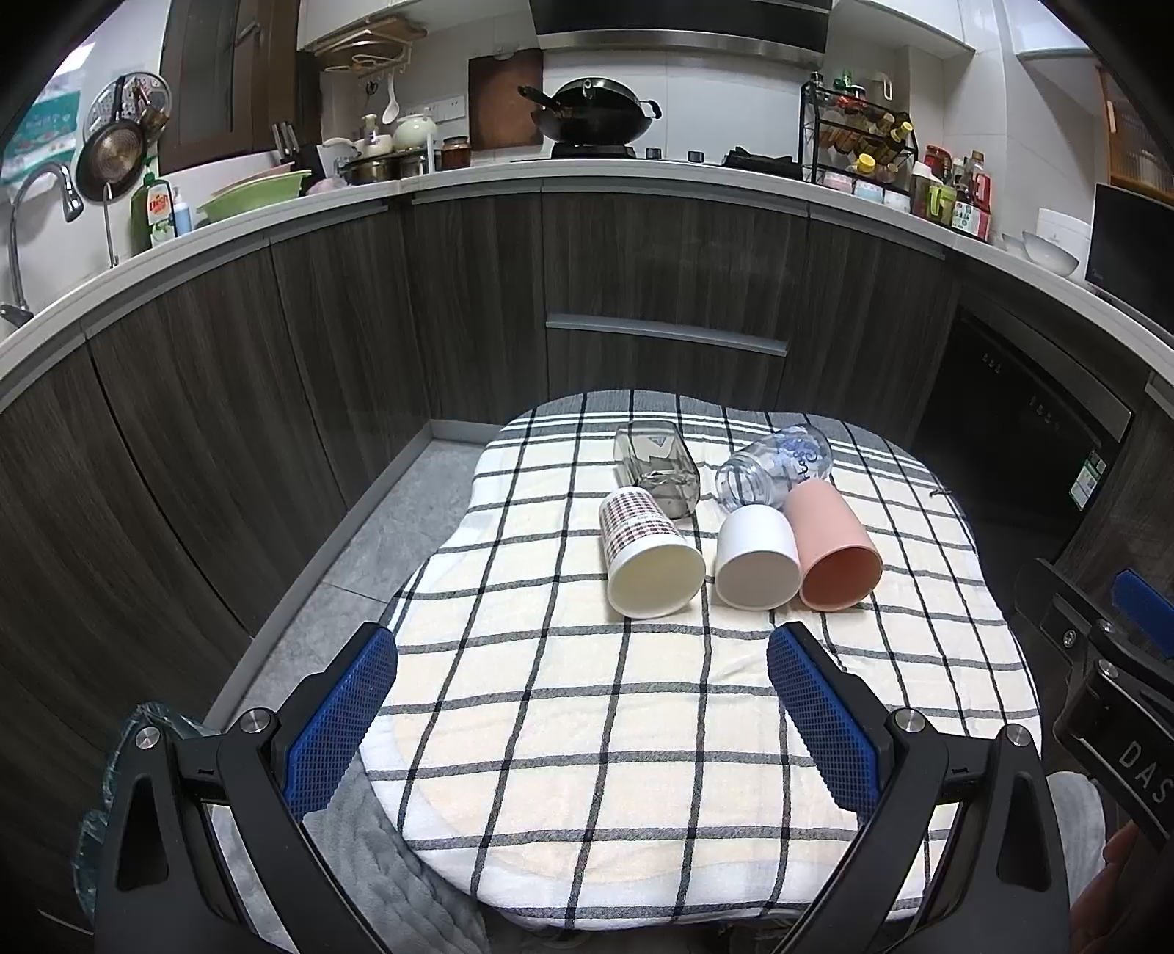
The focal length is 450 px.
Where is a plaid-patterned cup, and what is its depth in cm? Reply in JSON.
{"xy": [654, 571], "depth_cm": 31.0}
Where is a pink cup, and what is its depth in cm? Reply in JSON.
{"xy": [841, 568], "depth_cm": 33.3}
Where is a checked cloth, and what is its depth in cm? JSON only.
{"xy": [588, 766], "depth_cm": 24.6}
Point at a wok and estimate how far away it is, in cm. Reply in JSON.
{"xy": [601, 117], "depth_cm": 83.7}
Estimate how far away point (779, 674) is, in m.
0.100
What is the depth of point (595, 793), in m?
0.231
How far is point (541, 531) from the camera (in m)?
0.410
